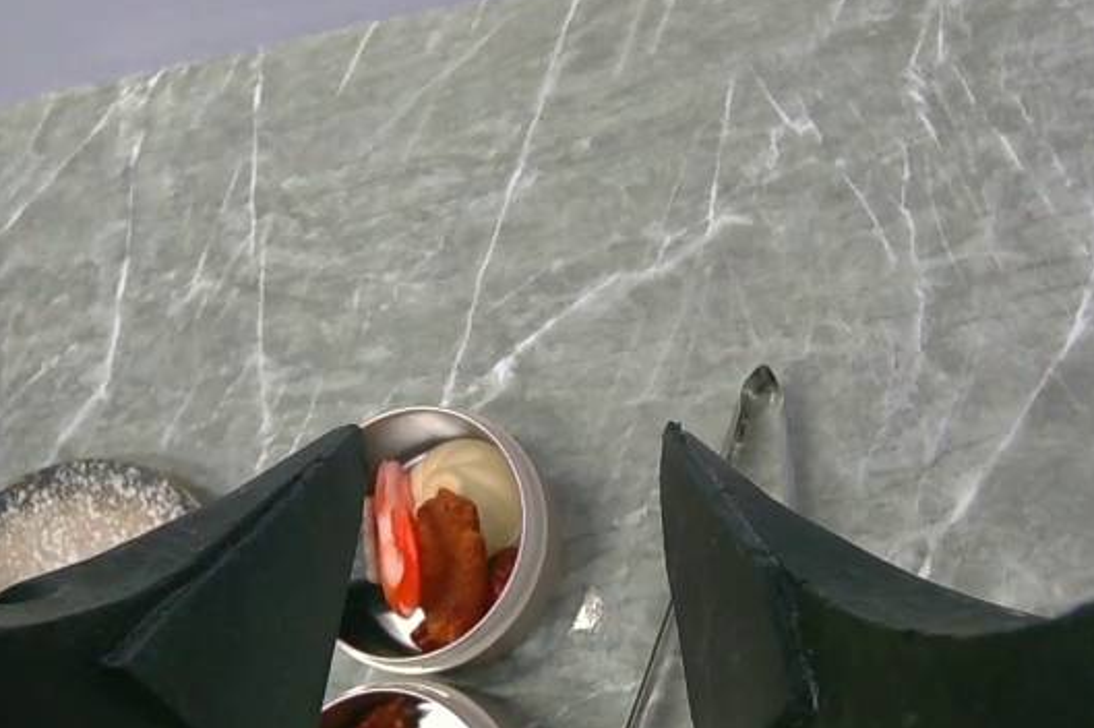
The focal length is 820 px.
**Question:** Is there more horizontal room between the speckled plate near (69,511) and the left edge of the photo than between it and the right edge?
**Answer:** no

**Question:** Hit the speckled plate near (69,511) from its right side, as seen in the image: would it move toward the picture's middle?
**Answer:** no

